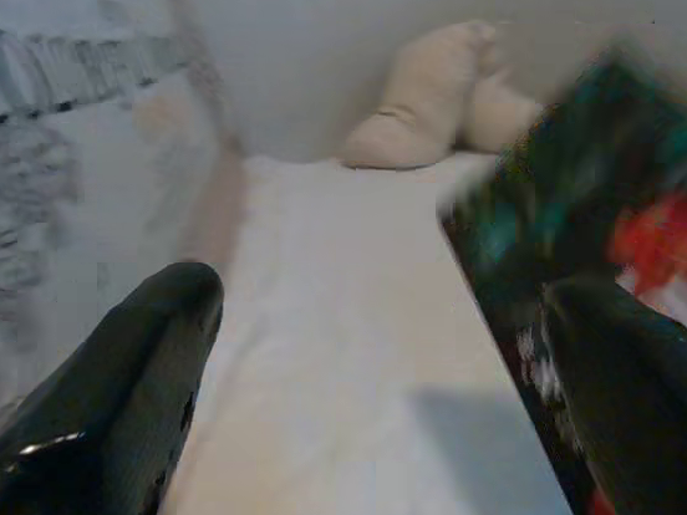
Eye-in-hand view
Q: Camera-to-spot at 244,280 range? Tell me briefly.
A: About 63.0 centimeters from the camera.
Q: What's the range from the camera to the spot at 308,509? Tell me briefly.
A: Around 33.1 centimeters.
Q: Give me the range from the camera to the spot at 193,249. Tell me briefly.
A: 63.4 centimeters or so.
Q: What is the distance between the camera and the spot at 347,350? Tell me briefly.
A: The spot at 347,350 sits about 48.5 centimeters away.
